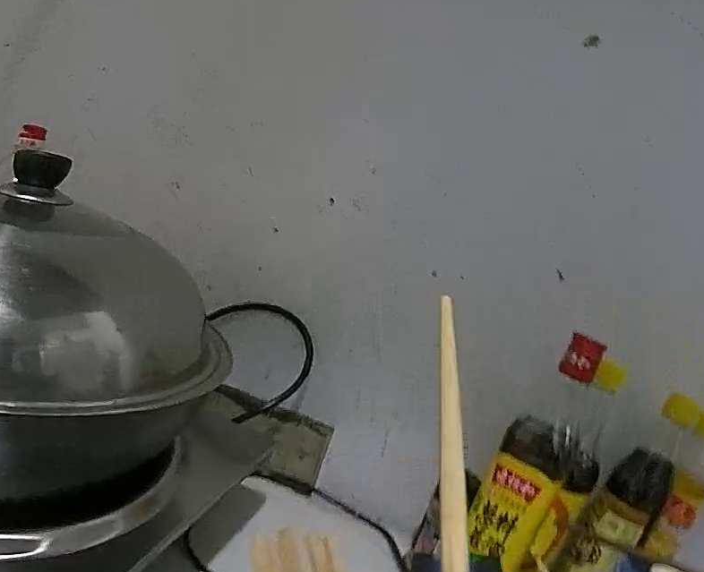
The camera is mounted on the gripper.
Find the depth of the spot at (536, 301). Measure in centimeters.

Close to 49.9 centimeters.

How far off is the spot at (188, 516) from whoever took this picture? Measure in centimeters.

Close to 31.9 centimeters.

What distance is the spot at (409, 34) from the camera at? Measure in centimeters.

51.6 centimeters from the camera.

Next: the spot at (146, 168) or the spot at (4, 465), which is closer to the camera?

It looks like the spot at (4, 465) is nearer.

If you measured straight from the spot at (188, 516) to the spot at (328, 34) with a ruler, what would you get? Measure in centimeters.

That's roughly 46.4 centimeters.

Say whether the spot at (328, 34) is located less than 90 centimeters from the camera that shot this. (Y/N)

Y

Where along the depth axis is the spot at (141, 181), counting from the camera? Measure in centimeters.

58.5 centimeters.

